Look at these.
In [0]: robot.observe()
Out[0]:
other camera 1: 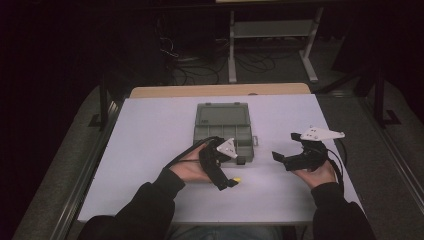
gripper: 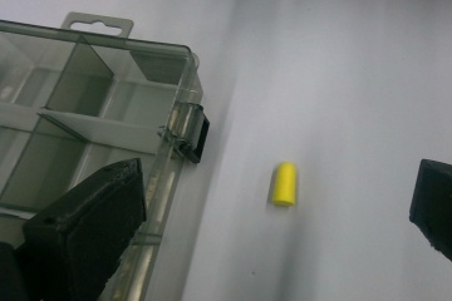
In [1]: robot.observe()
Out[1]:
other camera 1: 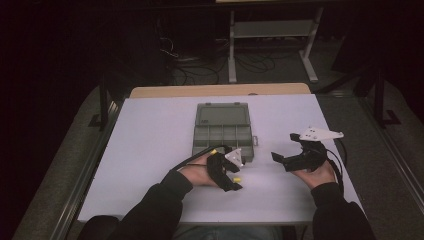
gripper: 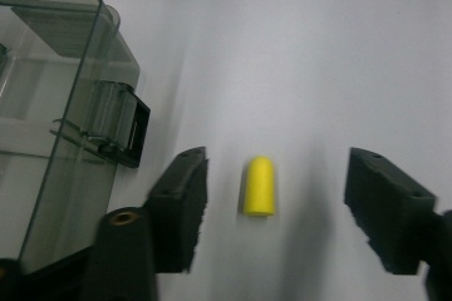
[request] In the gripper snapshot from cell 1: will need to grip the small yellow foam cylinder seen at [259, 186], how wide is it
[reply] 0.012 m
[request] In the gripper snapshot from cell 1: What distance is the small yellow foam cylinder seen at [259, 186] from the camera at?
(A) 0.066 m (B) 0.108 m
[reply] B
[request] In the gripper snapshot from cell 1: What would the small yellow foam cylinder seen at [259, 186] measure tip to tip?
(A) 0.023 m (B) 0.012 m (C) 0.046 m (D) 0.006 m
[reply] A
